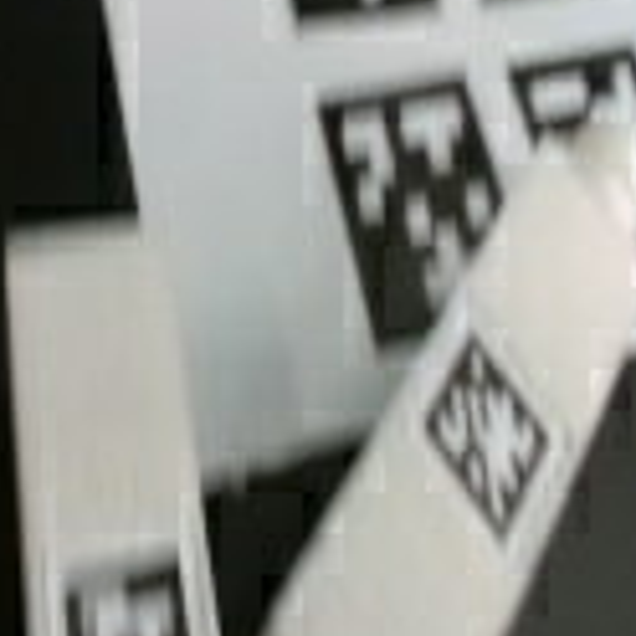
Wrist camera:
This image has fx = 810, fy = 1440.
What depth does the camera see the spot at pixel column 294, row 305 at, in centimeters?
19.8

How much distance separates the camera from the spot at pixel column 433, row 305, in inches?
8.3

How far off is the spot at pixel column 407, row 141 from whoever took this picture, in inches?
8.9

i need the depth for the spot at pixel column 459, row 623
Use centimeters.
14.9

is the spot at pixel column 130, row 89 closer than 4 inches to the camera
No.

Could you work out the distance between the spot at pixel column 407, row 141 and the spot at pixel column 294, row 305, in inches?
1.9

